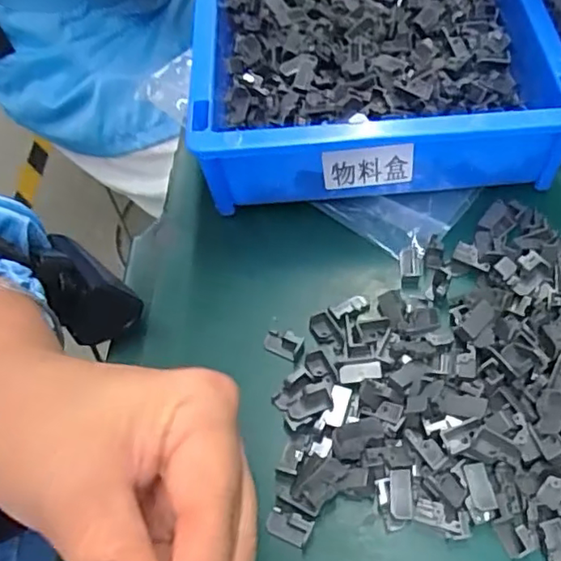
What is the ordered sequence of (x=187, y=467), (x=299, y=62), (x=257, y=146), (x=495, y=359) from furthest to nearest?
(x=299, y=62) > (x=257, y=146) > (x=495, y=359) > (x=187, y=467)

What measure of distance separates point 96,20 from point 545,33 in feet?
1.83

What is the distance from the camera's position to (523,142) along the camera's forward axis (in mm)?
300

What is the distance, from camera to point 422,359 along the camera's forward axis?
289 mm

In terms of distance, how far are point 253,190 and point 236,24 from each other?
130 millimetres

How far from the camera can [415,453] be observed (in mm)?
261

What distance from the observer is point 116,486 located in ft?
0.55

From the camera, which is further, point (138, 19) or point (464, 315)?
point (138, 19)

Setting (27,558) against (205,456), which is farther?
(27,558)

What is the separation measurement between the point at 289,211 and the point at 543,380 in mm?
175

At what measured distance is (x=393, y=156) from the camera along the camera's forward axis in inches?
12.62

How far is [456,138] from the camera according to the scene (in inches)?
11.64

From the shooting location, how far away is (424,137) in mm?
297

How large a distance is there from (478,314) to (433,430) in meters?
0.07

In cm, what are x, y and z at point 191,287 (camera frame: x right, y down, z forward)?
(-4.8, 0.5, 34.9)

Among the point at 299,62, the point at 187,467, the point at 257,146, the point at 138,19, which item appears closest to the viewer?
the point at 187,467

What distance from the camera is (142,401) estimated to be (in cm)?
18.1

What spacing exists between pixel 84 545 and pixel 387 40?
0.33 m

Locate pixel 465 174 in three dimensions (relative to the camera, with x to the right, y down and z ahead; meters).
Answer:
(0.110, -0.063, 0.338)

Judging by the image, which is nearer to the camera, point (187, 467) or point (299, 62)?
point (187, 467)

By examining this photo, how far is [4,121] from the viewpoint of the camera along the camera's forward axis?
82.4 centimetres

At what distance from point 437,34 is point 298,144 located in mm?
139

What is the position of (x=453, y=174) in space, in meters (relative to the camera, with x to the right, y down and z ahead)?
(0.104, -0.063, 0.340)
